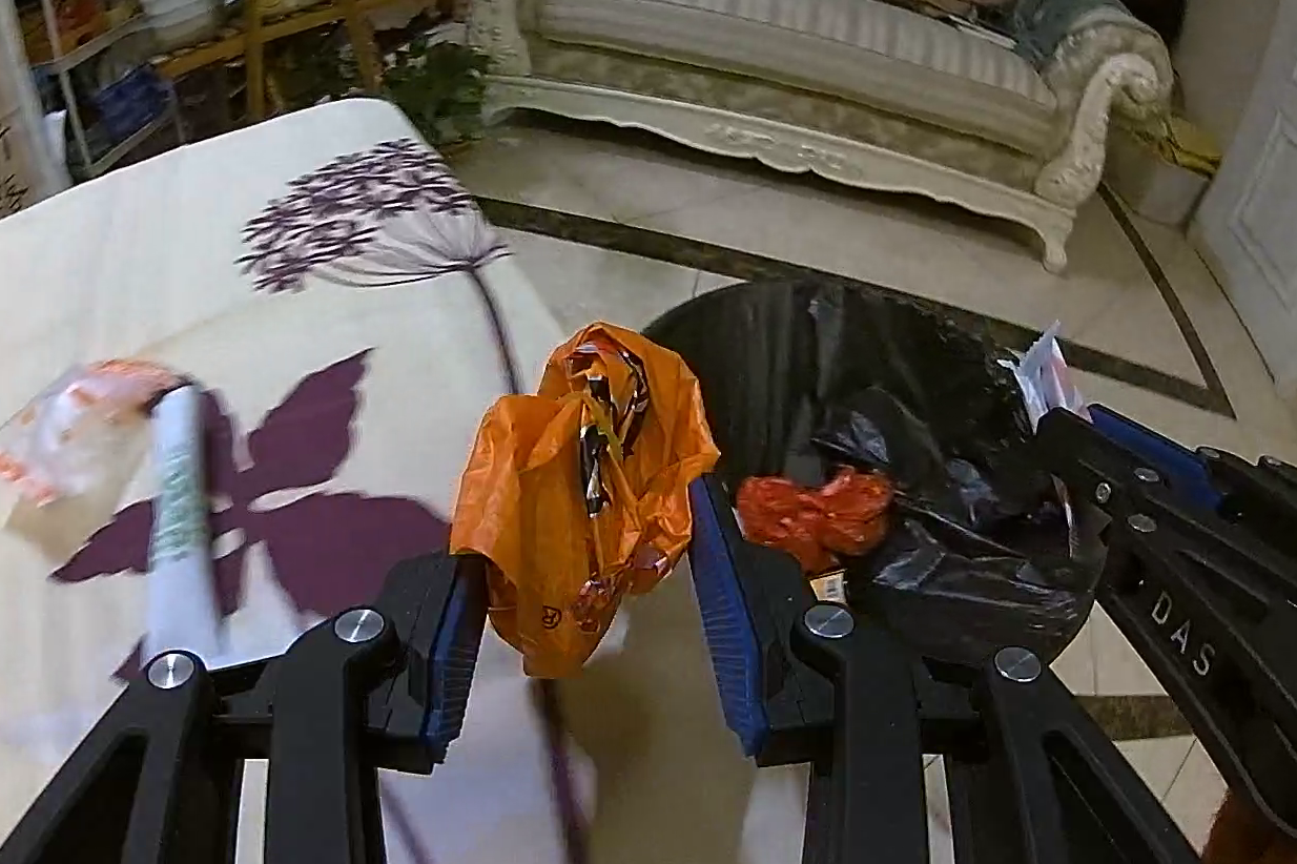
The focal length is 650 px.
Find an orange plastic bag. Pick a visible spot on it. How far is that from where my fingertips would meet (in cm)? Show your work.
Where the fingertips would meet: pixel (590, 510), depth ≈ 13.1 cm
Orange plastic bag: pixel (574, 482), depth ≈ 10.5 cm
Ahead = object depth - fingertip depth = 10.5 - 13.1 = -2.6 cm
Right of the fingertips ≈ -0.3 cm
Down from the fingertips ≈ -1.1 cm
Distance = √(ahead² + right² + down²) = √((-2.6)² + (-0.3)² + (-1.1)²) = 2.8 cm
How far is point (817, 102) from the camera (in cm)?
134.9
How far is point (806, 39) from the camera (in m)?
1.237
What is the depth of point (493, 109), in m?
1.574
